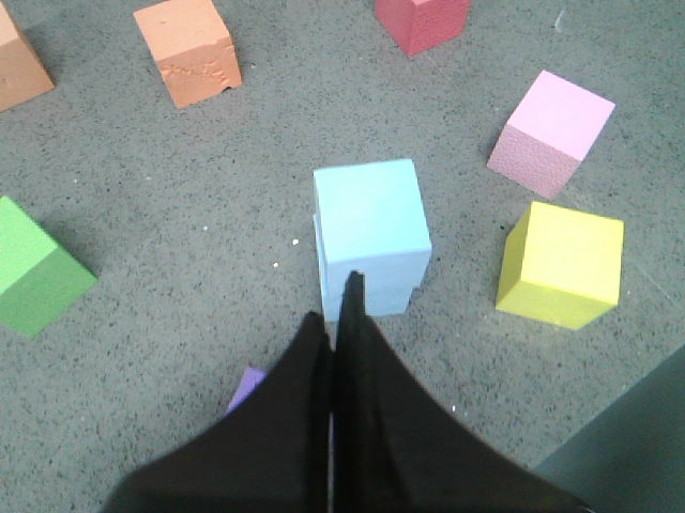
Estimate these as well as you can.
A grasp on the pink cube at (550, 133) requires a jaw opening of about 59 millimetres.
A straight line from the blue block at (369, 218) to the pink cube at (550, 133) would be 179 millimetres long.
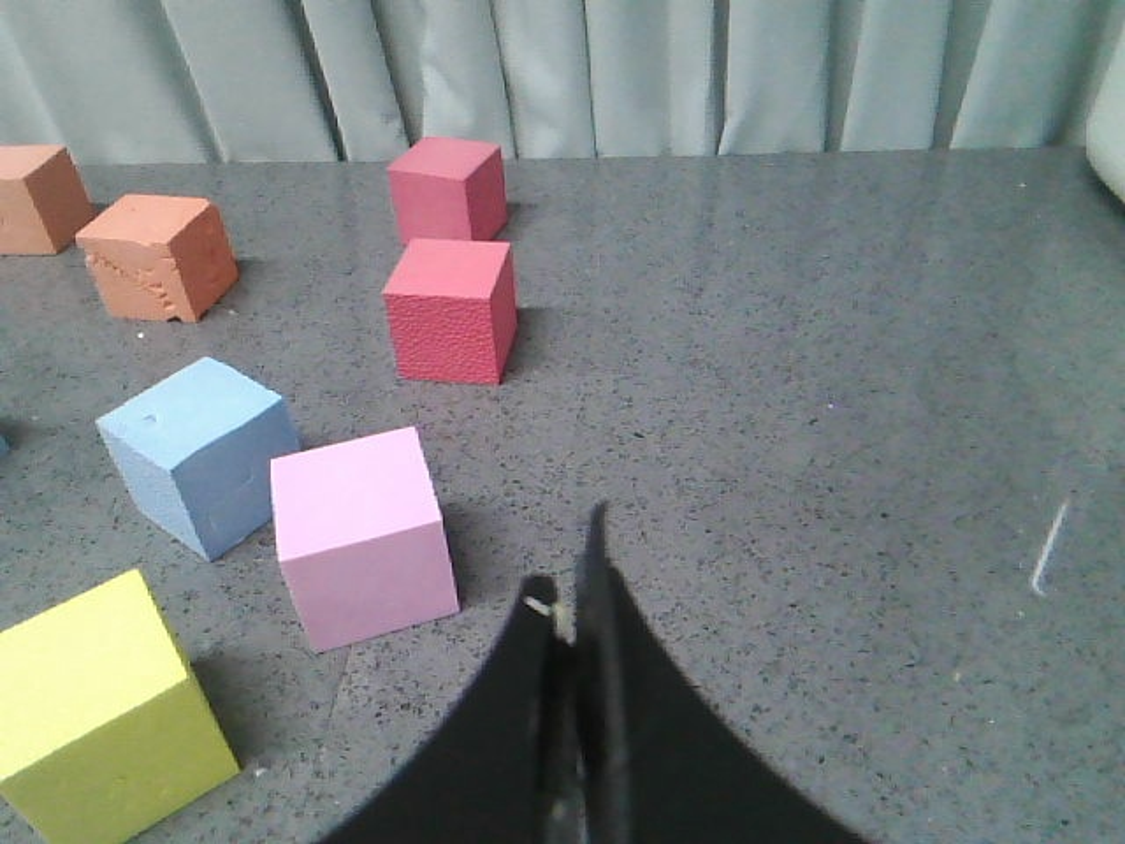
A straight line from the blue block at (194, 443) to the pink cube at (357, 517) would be 93 millimetres long.
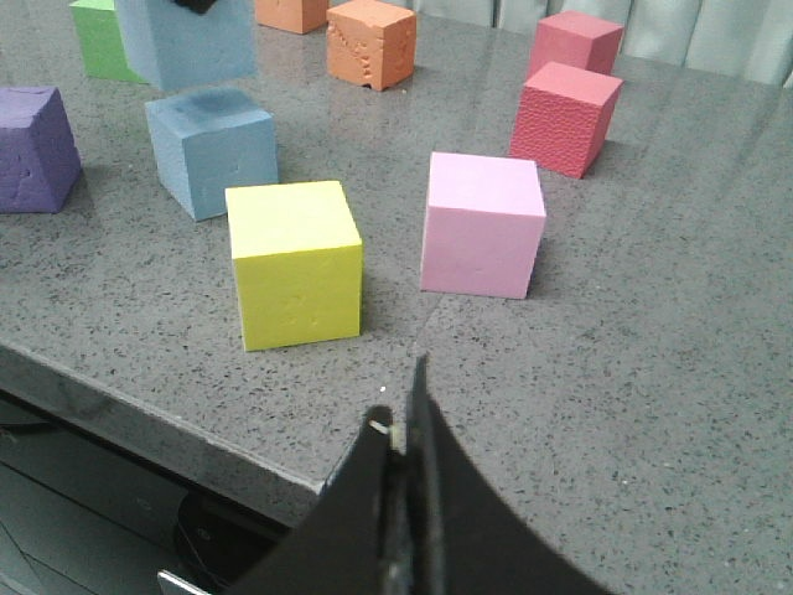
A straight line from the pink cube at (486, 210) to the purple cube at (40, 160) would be 271 millimetres long.
